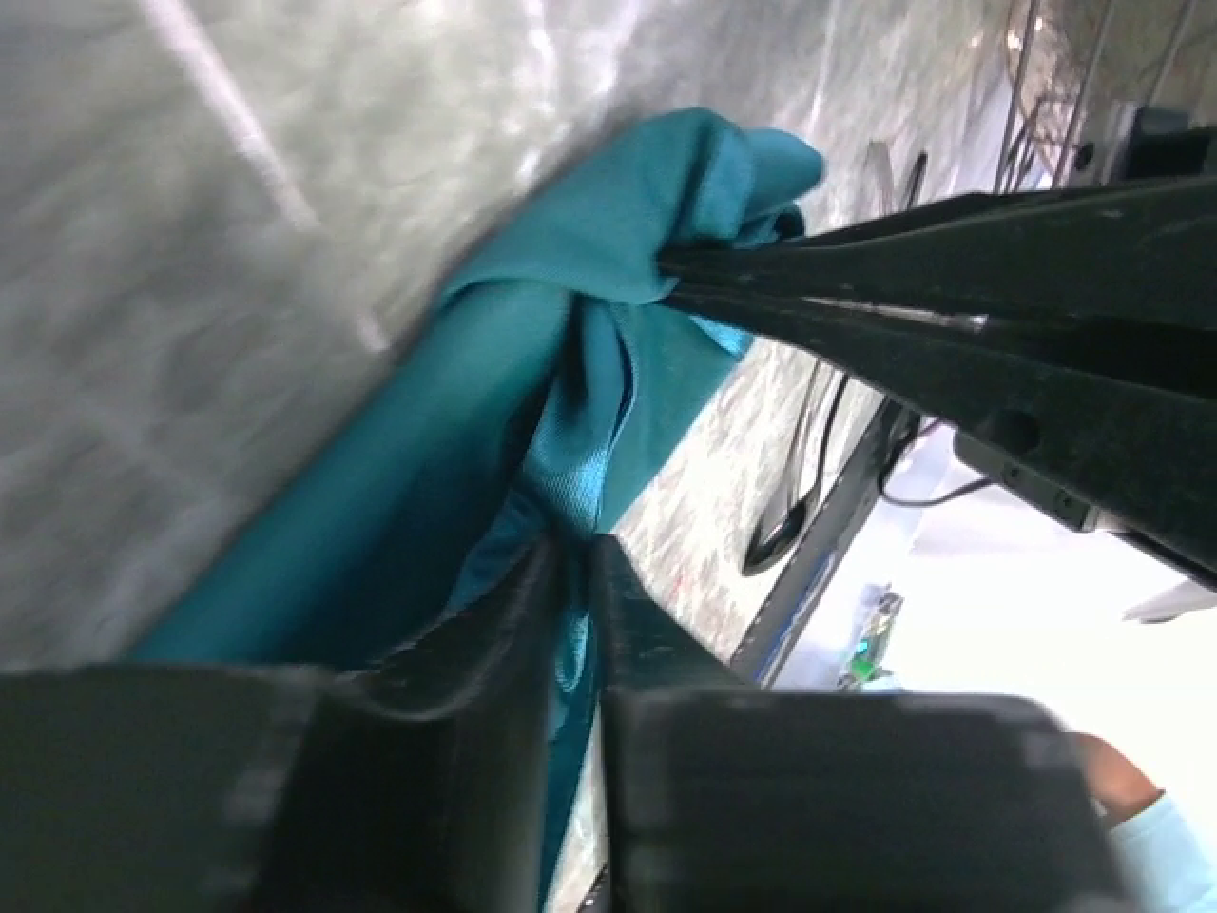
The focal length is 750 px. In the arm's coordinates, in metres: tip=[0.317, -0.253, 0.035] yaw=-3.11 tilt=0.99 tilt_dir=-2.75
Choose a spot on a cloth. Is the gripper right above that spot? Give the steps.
Cloth: at (546, 390)
Spot straight below the gripper: (487, 506)
Gap right in the picture ~ 0.007 m
Gap up in the picture ~ 0.029 m
Picture right, in the arm's axes = (cos(yaw), sin(yaw)) = (cos(-3.11), sin(-3.11)) = (-1.000, -0.032)
Picture up, in the arm's axes = (-sin(yaw), cos(yaw)) = (0.032, -1.000)
Move = gap right * picture right + gap up * picture up = 0.007 * (-1.000, -0.032) + 0.029 * (0.032, -1.000) = (-0.006, -0.029) m
New position = tip + move = (0.317, -0.253) + (-0.006, -0.029) = (0.311, -0.282) m
Length of the move = sqrt((-0.006)**2 + (-0.029)**2) = 0.030 m
Lined up (within 0.02 m)? 0.030 >= 0.02, so no
